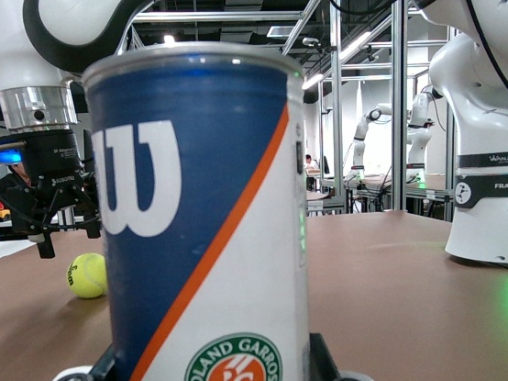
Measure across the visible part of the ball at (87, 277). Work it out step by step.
Real size ≈ 6.7 cm
Edge pixels: (87, 253), (87, 297)
Apparent size = 297 - 253 = 44 px
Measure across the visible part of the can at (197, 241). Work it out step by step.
Real size ≈ 6.1 cm
Edge pixels: (104, 243), (303, 239)
Apparent size = sqrt((303 - 104)^2 + (243 - 239)^2) = 199 px
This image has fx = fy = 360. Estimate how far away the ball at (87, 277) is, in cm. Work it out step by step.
Distance = focal length * real size / apparent size = 360 * 6.7 / 44 = 54.8 cm
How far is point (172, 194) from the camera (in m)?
0.091
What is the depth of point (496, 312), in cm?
41.4
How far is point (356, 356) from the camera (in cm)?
34.0
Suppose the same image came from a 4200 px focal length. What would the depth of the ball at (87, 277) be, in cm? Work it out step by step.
Distance = focal length * real size / apparent size = 4200 * 6.7 / 44 = 639.5 cm
